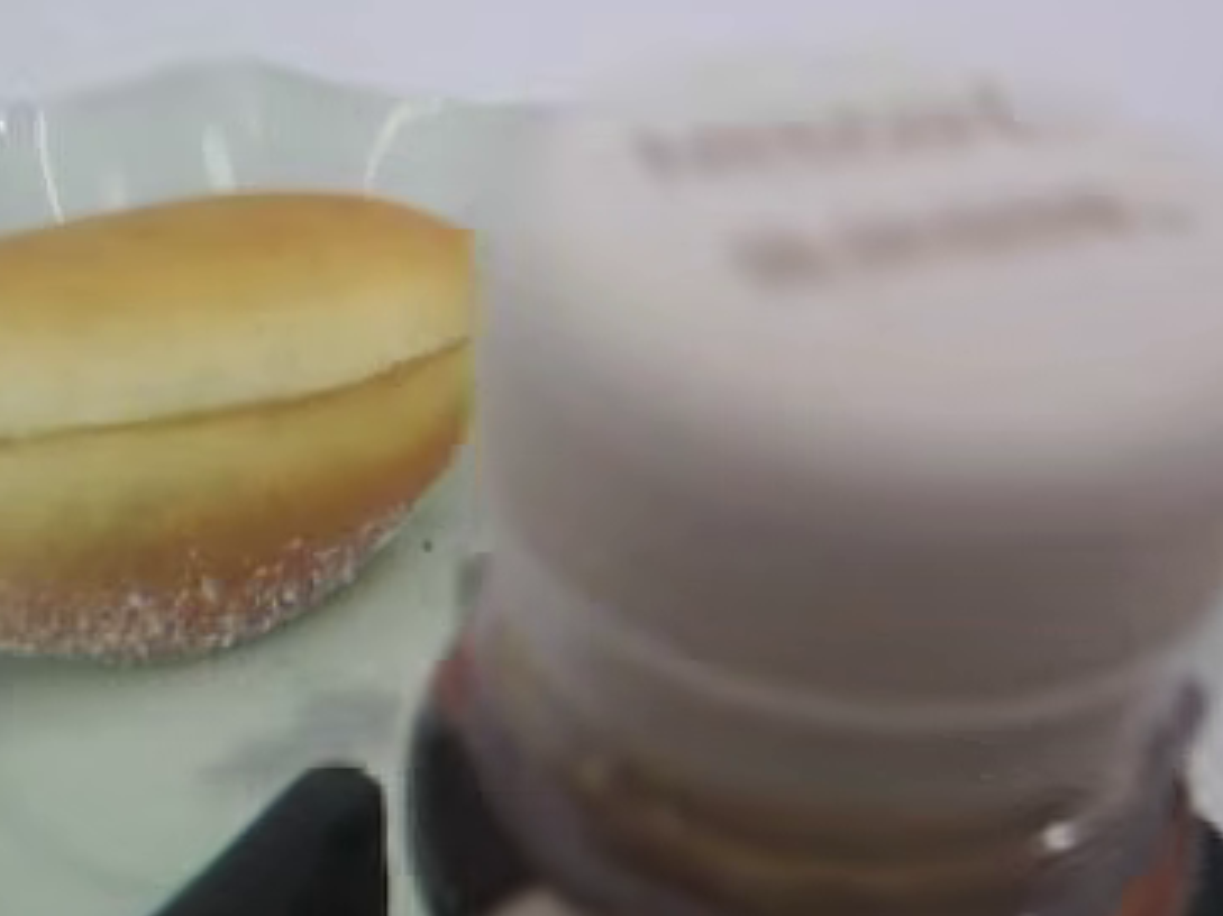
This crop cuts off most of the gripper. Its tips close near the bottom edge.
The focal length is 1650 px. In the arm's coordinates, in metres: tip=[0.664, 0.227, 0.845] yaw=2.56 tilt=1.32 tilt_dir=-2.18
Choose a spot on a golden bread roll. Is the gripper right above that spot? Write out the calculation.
Golden bread roll: pixel (89, 412)
Going straight down, the gripper lands: below the picture
Offset right in the picture ≈ -0.083 m
Offset up in the picture ≈ 0.112 m
Picture right, in the arm's axes = (cos(yaw), sin(yaw)) = (cos(2.56), sin(2.56)) = (-0.836, 0.549)
Picture up, in the arm's axes = (-sin(yaw), cos(yaw)) = (-0.549, -0.836)
Move = offset right × picture right + offset up × picture up = -0.083 × (-0.836, 0.549) + 0.112 × (-0.549, -0.836) = (0.008, -0.139) m
Target = tip + move = (0.664, 0.227) + (0.008, -0.139) = (0.672, 0.088) m
Length of the move = √(0.008² + (-0.139)²) = 0.139 m
Lined up (within 0.02 m)? 0.139 ≥ 0.02, so no
